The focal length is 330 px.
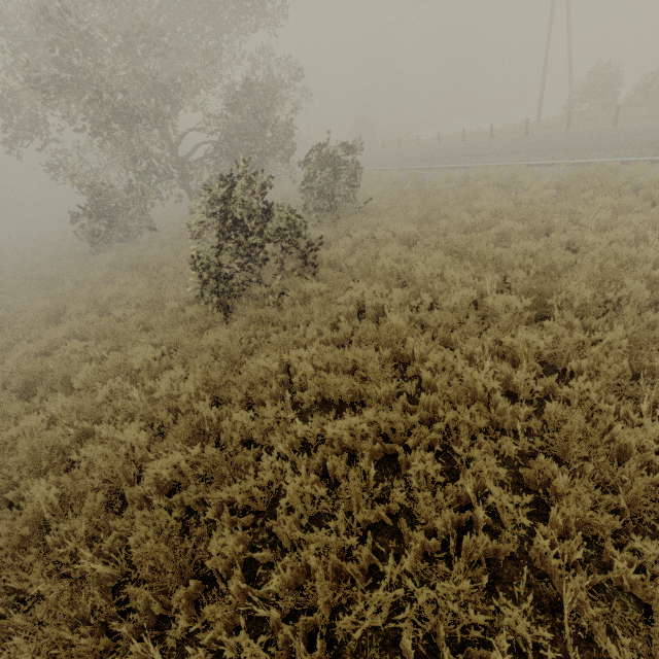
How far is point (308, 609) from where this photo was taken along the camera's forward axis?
118 inches

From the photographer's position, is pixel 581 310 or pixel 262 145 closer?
pixel 581 310

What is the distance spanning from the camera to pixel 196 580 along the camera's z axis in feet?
10.6

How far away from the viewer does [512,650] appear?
2.51 m

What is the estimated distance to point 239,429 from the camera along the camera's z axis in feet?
15.9

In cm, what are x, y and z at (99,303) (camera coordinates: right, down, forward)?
(-718, -82, 1028)

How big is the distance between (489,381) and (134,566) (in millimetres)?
4797

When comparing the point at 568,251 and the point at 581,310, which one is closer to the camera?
the point at 581,310

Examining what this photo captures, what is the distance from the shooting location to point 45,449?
195 inches

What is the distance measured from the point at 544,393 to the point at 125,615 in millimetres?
5397

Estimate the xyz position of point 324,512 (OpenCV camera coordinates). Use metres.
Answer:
(-0.05, 1.97, 3.55)

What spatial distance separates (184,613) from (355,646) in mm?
1598

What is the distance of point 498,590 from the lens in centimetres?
282

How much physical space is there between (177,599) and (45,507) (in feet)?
7.77

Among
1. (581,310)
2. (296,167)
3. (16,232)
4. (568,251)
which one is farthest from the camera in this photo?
(16,232)

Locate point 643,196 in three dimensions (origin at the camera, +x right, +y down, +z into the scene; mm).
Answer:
(8014, -3408, 8422)

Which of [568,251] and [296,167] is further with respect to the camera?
[296,167]

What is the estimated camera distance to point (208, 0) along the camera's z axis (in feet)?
46.4

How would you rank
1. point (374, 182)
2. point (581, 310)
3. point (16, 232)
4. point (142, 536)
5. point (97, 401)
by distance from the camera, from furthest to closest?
point (16, 232), point (374, 182), point (97, 401), point (581, 310), point (142, 536)

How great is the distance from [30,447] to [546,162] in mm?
18425

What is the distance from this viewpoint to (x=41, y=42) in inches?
571

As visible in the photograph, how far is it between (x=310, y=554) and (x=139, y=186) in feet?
52.5

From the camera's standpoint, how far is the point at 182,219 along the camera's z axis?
21.8 meters
